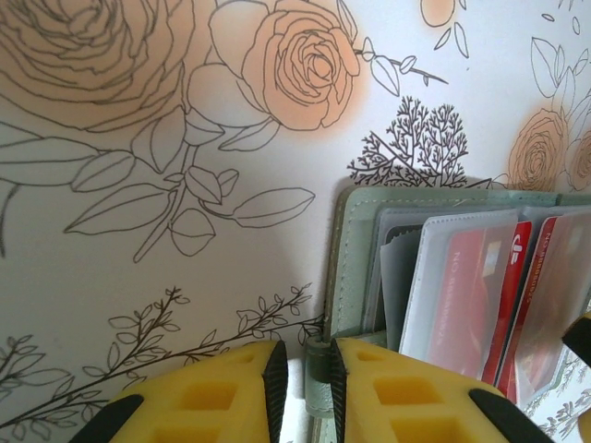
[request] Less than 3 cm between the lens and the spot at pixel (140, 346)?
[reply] no
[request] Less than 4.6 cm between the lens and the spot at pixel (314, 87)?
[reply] no
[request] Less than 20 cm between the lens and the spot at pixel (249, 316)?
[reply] yes
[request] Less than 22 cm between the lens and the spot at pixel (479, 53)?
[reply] yes
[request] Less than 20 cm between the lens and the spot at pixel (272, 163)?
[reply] yes
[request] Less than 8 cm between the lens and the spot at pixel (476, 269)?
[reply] no
